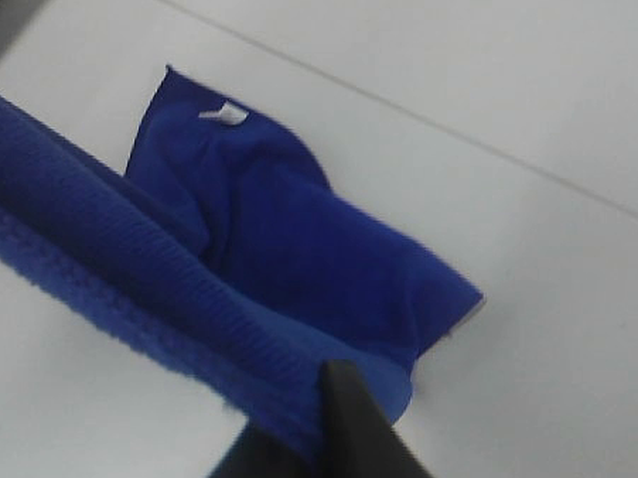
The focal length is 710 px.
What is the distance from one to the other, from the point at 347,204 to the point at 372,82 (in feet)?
0.392

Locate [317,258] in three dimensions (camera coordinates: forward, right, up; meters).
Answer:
(0.532, -0.001, -0.014)

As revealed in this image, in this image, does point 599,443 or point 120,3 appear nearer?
point 599,443

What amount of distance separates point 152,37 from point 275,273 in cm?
25.6

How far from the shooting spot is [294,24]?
626 millimetres

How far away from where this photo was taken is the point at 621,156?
0.564 m

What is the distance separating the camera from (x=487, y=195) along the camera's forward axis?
0.558 meters

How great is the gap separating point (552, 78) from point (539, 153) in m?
0.072

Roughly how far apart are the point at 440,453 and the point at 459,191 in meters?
0.199

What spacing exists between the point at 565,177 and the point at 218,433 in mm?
328

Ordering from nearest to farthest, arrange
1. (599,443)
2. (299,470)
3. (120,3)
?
1. (299,470)
2. (599,443)
3. (120,3)

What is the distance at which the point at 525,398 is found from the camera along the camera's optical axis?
0.503 m

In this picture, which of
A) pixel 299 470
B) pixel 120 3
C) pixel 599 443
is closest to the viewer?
pixel 299 470

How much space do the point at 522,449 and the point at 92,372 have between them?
1.017 ft

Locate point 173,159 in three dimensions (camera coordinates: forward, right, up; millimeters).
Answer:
(562, -116, 64)

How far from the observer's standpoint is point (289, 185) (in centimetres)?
55.3

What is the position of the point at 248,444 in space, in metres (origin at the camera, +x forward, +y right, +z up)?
(0.090, -0.009, -0.026)

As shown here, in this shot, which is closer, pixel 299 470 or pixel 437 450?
pixel 299 470

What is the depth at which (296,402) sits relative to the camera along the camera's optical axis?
10.1 centimetres

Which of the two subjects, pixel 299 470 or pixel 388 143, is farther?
pixel 388 143

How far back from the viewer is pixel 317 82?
1.979 ft

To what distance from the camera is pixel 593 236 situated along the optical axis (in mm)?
541

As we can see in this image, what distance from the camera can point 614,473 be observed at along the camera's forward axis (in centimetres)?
48.2
